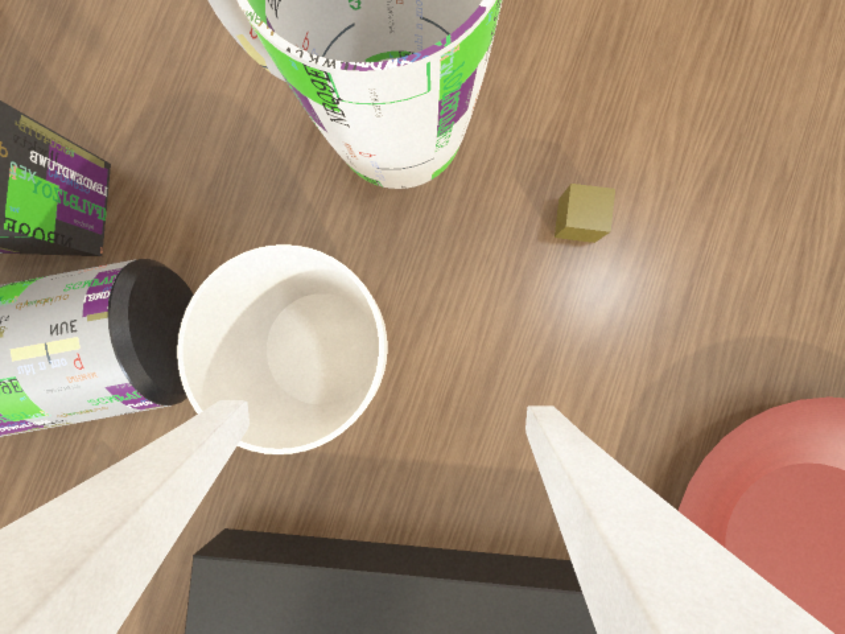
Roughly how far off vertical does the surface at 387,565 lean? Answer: about 0 degrees
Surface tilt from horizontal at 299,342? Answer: about 0 degrees
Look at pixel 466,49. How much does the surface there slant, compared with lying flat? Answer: about 89 degrees
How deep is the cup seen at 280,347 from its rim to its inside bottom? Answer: about 6cm
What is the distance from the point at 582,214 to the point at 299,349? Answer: about 15cm
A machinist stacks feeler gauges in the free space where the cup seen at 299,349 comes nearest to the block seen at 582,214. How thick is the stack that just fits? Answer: about 10cm
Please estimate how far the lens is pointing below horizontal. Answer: about 85 degrees
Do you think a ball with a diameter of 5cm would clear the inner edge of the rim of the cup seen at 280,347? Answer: yes
